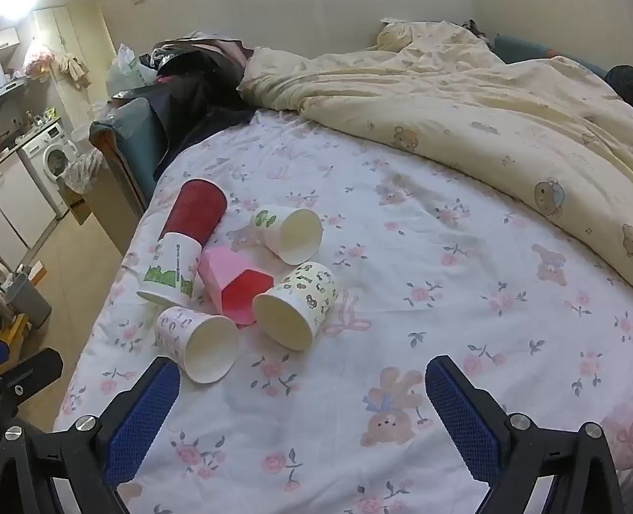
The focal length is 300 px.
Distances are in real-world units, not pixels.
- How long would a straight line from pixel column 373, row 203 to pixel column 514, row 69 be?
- around 72.4 cm
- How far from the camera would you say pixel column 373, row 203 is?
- around 45.8 cm
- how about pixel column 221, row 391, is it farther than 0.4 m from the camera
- no
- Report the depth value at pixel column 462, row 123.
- around 44.8 cm
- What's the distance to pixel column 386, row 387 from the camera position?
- around 24.7 cm
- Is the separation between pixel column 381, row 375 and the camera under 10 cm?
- no
